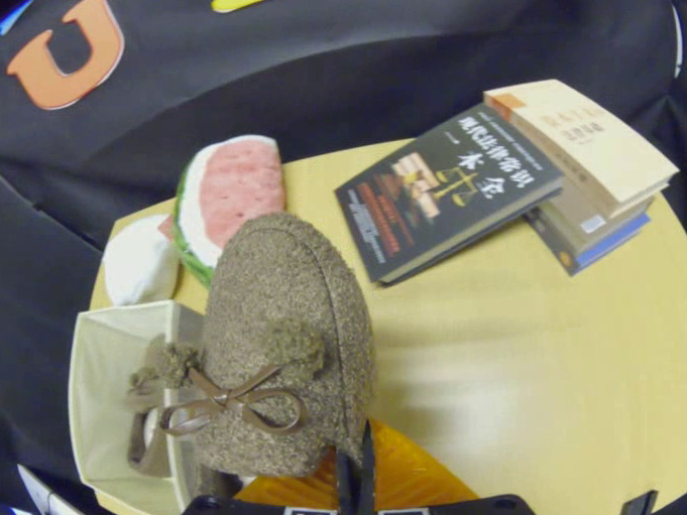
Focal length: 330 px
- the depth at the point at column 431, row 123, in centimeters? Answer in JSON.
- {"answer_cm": 62.5}
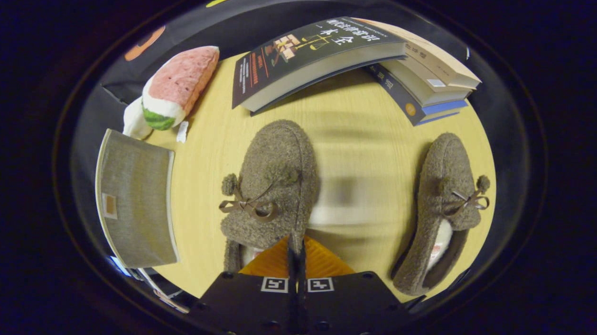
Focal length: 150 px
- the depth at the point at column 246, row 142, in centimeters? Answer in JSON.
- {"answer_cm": 21.9}
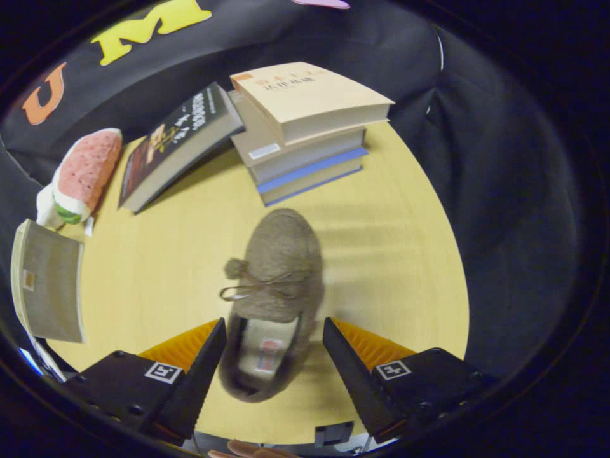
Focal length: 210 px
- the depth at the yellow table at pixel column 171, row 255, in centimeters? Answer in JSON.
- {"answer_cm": 24.6}
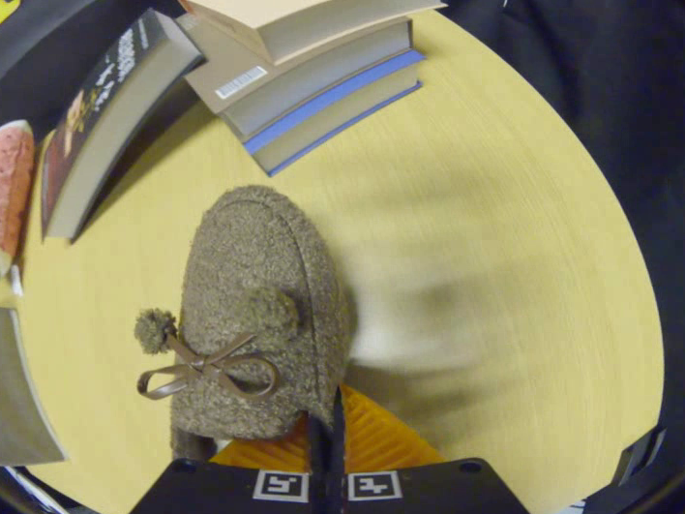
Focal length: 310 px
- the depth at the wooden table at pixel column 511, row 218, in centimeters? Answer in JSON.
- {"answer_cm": 19.2}
